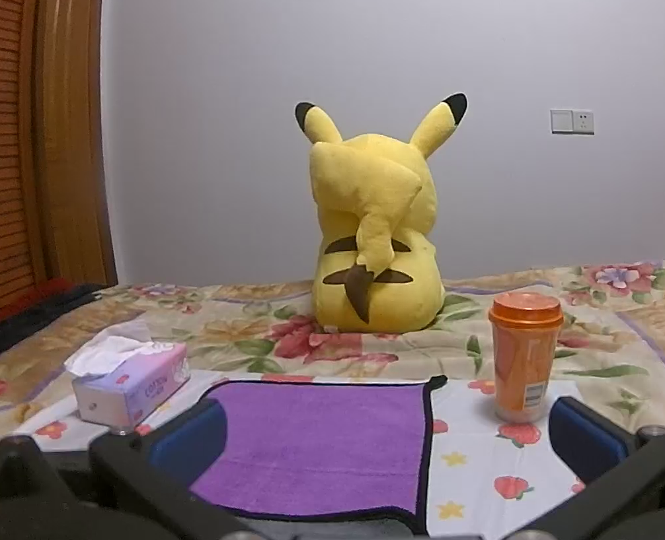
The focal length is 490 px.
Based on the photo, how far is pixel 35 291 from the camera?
98.1 centimetres

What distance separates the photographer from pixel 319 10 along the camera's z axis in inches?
66.97

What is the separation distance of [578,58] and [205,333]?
62.82 inches

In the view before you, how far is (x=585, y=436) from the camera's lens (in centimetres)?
9.9

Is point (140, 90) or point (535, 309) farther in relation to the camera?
point (140, 90)

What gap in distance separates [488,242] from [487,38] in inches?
30.69

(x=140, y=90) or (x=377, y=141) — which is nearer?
(x=377, y=141)

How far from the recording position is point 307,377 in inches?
25.79

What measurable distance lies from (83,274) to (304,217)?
3.167ft

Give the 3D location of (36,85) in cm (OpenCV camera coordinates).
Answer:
(-71.9, -43.9, 95.5)

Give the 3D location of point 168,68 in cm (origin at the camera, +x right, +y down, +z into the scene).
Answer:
(-71.0, -84.6, 186.5)

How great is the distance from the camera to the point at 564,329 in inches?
30.58

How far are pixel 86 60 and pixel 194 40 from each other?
1.656 feet

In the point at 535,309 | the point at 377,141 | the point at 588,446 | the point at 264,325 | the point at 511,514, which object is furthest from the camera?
the point at 264,325

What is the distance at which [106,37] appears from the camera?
6.203ft

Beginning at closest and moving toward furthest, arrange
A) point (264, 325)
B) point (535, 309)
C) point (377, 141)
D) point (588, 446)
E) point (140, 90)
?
point (588, 446)
point (535, 309)
point (377, 141)
point (264, 325)
point (140, 90)

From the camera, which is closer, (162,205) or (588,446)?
(588,446)

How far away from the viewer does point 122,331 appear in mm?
630

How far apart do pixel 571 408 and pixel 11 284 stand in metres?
1.138

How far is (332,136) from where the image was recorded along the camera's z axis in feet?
3.146

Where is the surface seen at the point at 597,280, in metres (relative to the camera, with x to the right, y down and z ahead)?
(0.588, 0.021, 0.980)

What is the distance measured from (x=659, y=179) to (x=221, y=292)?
5.310 feet

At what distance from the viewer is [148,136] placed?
6.394 ft
